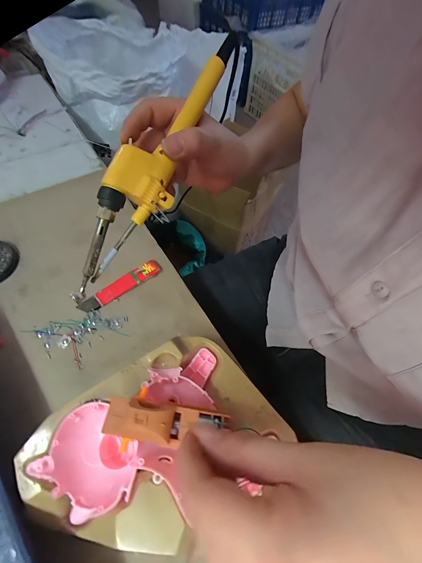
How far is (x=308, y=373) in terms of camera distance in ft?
0.966

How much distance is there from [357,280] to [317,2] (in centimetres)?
230.8

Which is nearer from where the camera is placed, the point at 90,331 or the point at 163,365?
the point at 163,365

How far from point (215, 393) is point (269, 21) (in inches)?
81.78

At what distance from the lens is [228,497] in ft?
0.311

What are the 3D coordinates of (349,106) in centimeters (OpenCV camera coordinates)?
(11.3, -14.2, 20.0)

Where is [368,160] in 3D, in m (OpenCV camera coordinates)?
(0.120, -0.092, 0.187)

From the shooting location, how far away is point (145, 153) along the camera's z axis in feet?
0.603

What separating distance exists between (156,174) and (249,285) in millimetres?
278

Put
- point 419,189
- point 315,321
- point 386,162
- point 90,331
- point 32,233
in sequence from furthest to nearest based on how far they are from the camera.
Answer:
point 32,233 > point 90,331 > point 315,321 > point 386,162 > point 419,189

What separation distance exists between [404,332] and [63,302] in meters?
0.342

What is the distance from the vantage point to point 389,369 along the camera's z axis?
0.193m

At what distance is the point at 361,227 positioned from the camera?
185 mm

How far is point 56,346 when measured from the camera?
0.889 feet

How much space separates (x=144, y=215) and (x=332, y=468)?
0.627ft

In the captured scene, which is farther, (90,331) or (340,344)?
(90,331)

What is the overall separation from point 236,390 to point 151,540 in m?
0.116

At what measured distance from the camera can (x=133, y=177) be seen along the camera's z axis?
18.2 centimetres

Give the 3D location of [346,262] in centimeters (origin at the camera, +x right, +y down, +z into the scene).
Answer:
(10.3, -1.5, 18.8)

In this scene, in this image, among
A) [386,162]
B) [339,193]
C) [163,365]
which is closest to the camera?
[386,162]

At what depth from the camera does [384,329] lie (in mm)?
176

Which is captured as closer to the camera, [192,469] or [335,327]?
[192,469]

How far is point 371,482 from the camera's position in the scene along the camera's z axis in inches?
3.68
